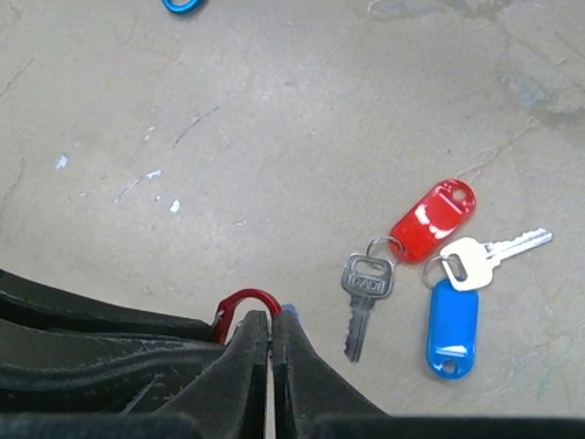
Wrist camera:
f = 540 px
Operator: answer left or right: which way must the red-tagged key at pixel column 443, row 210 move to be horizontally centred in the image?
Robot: left
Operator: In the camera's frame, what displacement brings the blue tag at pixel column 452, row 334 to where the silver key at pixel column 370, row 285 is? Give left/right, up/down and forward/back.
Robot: left: 3.6 cm, up: 2.2 cm, forward: 1.4 cm
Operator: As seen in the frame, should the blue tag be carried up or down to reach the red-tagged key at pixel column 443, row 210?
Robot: up
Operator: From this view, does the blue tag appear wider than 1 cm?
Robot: yes
